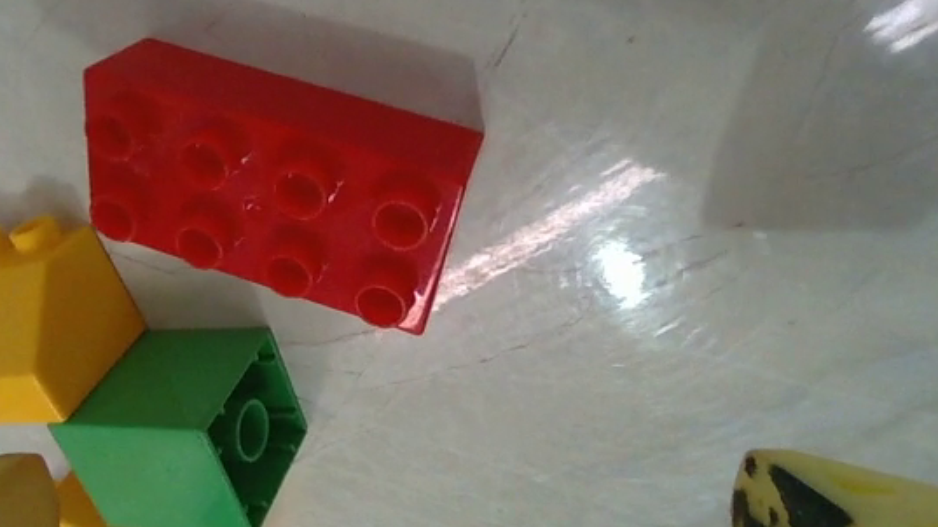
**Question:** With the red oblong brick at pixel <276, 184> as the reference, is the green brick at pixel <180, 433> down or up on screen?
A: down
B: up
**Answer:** A

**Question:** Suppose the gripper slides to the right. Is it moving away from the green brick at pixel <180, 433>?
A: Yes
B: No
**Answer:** A

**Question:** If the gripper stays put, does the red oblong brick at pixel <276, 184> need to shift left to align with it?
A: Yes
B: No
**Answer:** B

